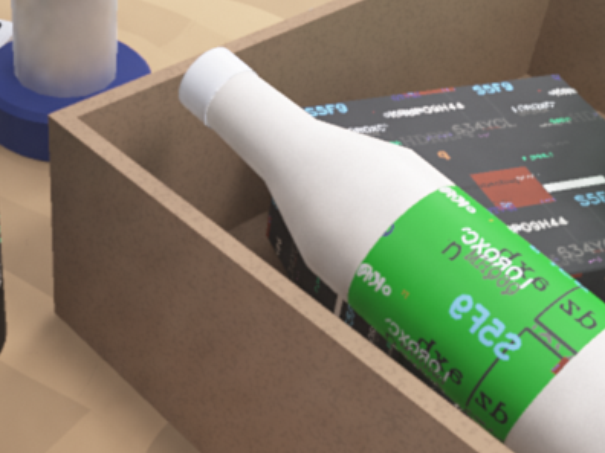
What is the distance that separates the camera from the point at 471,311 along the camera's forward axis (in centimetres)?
36.8

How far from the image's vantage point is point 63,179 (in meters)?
0.465

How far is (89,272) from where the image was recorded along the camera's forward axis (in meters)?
0.482

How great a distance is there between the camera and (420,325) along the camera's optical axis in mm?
377

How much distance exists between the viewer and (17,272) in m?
0.546

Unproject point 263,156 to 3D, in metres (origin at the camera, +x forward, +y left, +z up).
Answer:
(0.423, 0.016, 0.028)

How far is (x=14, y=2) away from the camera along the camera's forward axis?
59.0 centimetres

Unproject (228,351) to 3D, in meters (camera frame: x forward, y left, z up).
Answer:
(0.422, 0.030, -0.050)

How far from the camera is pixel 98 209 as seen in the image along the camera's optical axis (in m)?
0.453

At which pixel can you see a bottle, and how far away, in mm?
(463, 296), 370 mm

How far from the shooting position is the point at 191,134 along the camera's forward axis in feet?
1.703
